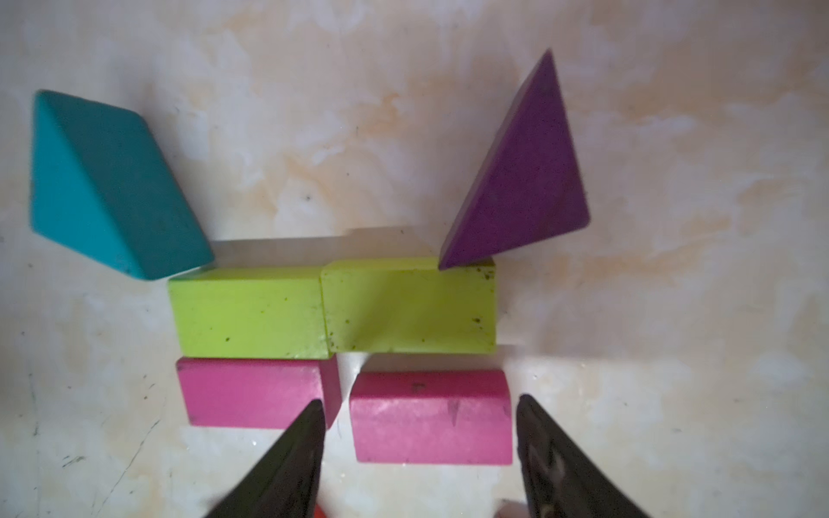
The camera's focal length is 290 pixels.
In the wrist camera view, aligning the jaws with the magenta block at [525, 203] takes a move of 27 millimeters right and 65 millimeters up.
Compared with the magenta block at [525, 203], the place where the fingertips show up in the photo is lower.
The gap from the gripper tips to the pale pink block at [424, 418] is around 13 millimeters.
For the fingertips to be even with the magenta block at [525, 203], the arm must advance 10 millimeters.
